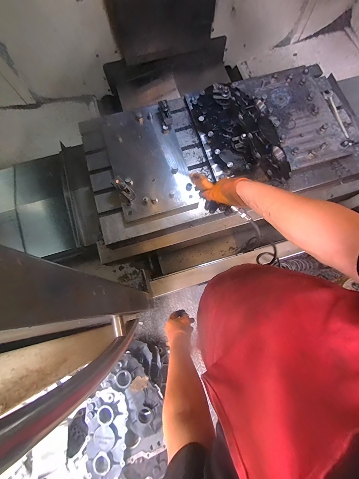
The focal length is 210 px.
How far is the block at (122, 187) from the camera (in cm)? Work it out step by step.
Edge pixels: (115, 177), (135, 197)
Real size ≈ 10.9 cm
Apparent size = sqrt((135 - 115)^2 + (197 - 177)^2) = 28 px
Depth = focal length * real size / apparent size = 210 * 10.9 / 28 = 81.8 cm
